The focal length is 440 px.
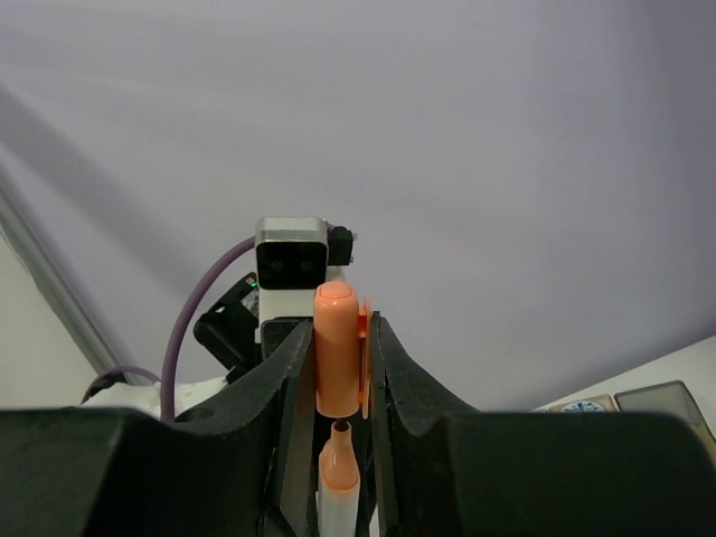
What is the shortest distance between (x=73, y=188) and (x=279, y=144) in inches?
11.95

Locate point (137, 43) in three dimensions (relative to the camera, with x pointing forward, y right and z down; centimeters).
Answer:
(57.7, -29.4, -30.2)

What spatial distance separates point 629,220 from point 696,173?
11.0 centimetres

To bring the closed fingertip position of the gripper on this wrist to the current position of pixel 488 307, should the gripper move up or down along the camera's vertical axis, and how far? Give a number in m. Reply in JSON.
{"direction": "down", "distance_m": 0.036}

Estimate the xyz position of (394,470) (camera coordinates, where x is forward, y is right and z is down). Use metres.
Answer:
(0.031, 0.002, 0.014)

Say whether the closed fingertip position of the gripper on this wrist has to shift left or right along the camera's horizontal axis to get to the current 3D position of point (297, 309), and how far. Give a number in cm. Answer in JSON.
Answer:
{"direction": "left", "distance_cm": 3.4}

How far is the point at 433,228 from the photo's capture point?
2.147 feet

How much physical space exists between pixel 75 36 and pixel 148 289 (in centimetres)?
35.3

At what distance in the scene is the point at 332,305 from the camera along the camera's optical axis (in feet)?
0.42

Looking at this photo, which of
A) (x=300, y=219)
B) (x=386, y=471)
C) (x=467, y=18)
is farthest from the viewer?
(x=467, y=18)

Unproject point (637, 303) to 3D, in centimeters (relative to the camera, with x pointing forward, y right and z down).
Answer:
(68.2, 43.1, 5.0)

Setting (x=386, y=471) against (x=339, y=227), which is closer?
(x=386, y=471)

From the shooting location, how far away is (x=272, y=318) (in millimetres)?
270

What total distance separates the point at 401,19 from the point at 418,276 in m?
0.35

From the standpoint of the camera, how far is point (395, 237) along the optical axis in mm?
658

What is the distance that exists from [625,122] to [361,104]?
0.37m

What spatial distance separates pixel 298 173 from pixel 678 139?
21.33 inches

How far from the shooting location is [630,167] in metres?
0.63

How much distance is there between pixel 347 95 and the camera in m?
0.60

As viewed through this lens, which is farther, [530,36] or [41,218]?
[41,218]

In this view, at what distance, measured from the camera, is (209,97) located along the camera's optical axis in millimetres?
596

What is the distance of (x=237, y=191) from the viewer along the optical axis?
632 mm

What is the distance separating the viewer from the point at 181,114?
0.60m

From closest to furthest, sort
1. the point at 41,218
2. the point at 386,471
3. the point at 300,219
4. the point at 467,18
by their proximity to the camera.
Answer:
1. the point at 386,471
2. the point at 300,219
3. the point at 467,18
4. the point at 41,218

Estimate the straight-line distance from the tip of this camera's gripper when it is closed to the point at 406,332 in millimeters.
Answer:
560

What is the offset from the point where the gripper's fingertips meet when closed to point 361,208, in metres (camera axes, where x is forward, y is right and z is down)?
(0.496, 0.008, -0.111)
